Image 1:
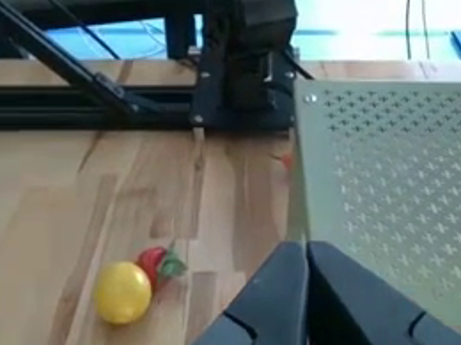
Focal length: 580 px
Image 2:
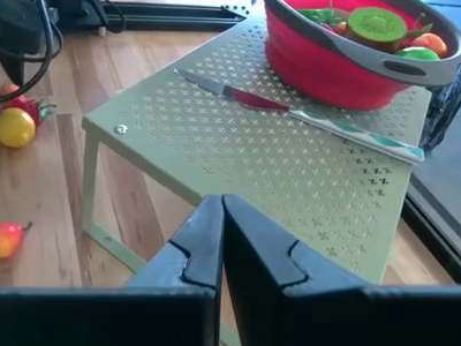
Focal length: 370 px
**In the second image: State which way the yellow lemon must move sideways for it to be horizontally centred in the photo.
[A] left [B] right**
B

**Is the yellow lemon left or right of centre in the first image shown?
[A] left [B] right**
A

